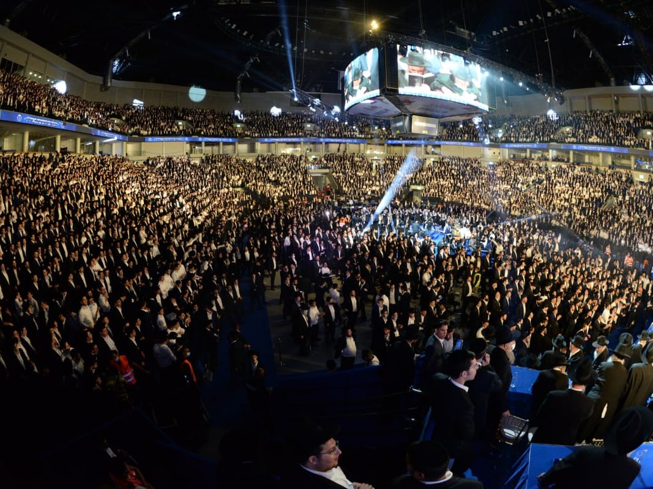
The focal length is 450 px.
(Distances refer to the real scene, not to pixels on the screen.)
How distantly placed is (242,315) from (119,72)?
3585cm

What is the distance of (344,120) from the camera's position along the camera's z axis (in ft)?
157

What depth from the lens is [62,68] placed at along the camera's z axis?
32.4 meters

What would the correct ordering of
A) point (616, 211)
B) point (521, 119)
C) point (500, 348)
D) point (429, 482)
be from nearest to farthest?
point (429, 482) < point (500, 348) < point (616, 211) < point (521, 119)

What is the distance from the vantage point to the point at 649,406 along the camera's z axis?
497 cm

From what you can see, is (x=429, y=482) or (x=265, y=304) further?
(x=265, y=304)

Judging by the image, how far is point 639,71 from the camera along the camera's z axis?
3412 centimetres

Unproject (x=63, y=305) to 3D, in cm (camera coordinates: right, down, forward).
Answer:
(-462, 107, 805)

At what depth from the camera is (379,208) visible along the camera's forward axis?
29.0m

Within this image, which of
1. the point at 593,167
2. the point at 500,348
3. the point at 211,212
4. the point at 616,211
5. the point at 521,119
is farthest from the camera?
the point at 521,119

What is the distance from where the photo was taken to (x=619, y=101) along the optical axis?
3490 cm

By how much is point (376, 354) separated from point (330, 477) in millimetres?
5331

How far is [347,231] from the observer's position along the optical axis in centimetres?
1800

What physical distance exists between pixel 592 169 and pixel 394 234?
77.9 ft

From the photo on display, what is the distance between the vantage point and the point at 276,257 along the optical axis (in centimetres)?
1507

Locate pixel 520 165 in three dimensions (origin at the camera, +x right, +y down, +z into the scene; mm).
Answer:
(16632, -6792, 38308)

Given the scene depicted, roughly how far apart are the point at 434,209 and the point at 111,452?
82.6 ft

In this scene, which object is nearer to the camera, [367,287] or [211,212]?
[367,287]

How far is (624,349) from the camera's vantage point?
502 cm

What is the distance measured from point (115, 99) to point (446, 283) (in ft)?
123

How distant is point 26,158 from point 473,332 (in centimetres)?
1972

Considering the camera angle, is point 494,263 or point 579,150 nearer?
point 494,263

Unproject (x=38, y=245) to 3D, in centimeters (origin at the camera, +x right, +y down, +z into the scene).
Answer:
(-644, 2, 1030)
